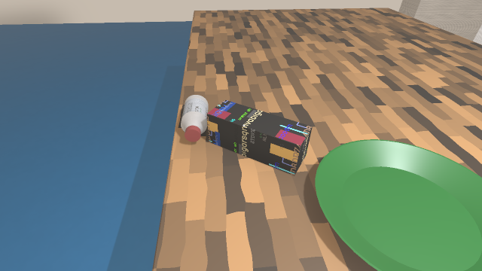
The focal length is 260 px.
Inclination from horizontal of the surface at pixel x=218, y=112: 1°
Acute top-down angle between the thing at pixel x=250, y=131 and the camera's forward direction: 60°
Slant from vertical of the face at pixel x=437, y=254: 90°
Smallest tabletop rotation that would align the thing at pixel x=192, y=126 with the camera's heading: 4°
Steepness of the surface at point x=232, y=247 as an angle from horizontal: 0°
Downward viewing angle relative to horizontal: 38°
